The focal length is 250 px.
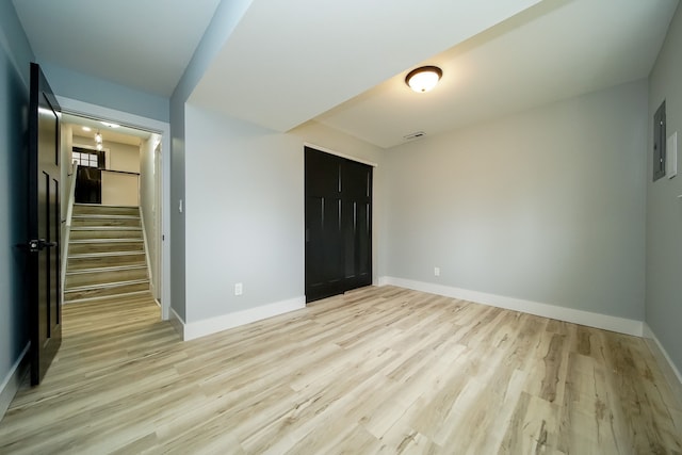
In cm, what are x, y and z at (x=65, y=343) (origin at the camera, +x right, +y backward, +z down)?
(-246, -220, 104)

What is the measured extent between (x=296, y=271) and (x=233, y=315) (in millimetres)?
888

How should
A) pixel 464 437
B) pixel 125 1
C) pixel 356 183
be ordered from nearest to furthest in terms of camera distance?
1. pixel 464 437
2. pixel 125 1
3. pixel 356 183

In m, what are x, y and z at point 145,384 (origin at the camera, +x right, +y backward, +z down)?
(-1.31, -1.66, 1.05)

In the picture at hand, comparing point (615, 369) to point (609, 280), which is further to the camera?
point (609, 280)

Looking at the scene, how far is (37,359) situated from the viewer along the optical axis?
1.59m

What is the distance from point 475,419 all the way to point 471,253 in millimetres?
2468

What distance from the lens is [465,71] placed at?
7.32 ft

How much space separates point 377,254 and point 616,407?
315cm

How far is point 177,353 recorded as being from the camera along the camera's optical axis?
2068 millimetres

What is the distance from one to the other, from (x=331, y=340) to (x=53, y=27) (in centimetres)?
320

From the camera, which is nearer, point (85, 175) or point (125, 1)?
point (125, 1)

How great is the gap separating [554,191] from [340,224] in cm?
266

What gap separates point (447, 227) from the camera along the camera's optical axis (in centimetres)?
369

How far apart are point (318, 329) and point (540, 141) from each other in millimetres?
3310

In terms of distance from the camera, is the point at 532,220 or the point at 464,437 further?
the point at 532,220

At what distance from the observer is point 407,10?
1287 millimetres

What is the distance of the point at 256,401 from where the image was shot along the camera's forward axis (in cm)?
150

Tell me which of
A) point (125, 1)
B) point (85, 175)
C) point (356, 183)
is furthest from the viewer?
point (85, 175)

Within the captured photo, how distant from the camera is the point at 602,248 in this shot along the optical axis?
8.34 feet

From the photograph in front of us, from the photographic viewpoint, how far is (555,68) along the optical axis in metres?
2.18

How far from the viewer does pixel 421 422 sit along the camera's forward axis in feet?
4.36

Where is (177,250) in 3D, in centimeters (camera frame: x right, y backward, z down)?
(-169, -254, 24)
